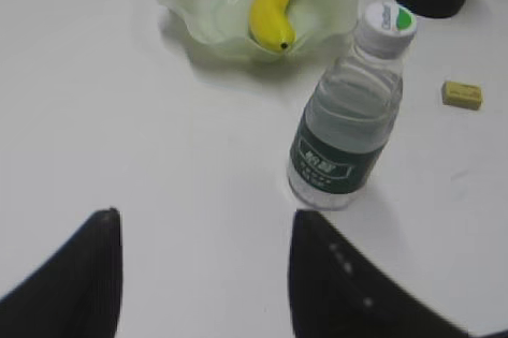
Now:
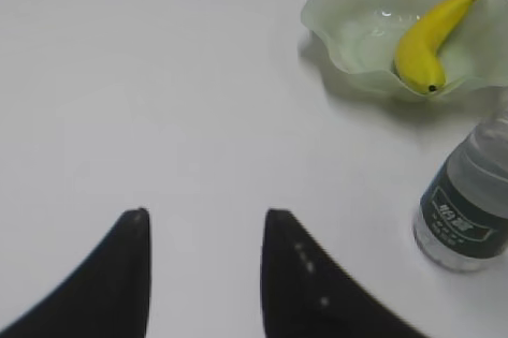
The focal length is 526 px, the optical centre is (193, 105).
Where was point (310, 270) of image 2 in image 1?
on the gripper
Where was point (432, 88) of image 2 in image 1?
[284, 46]
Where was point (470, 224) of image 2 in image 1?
[333, 165]
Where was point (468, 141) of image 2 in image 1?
[318, 89]
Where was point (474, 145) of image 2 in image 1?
[323, 92]
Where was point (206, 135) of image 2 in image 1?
[80, 130]
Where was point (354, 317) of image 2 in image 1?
on the gripper
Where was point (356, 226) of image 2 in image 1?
[237, 189]
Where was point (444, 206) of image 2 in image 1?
[308, 153]
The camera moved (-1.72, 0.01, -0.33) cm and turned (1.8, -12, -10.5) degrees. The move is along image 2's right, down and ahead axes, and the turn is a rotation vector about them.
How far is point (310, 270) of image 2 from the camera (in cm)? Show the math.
Match in image 1: it moves with the camera, so can't triangulate
Depth ≈ 8.9 cm
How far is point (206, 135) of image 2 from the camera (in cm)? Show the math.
Match in image 1: (80, 130)
Lens distortion: small
With the camera's turn undone = (80, 130) rotated by (-1.8, 12, 10.5) degrees = (187, 135)
Parallax in x = 187 − 206 = -19 px
Pixels from centre = 187 − 193 = -6 px
Depth = (focal length × move right − pixels from centre × move ahead) / parallax = (526 × (-1.72) − (-6) × (-0.33)) / (-19) = (-904.72 − 1.98) / (-19) = -906.7 / (-19) = 47.7 cm
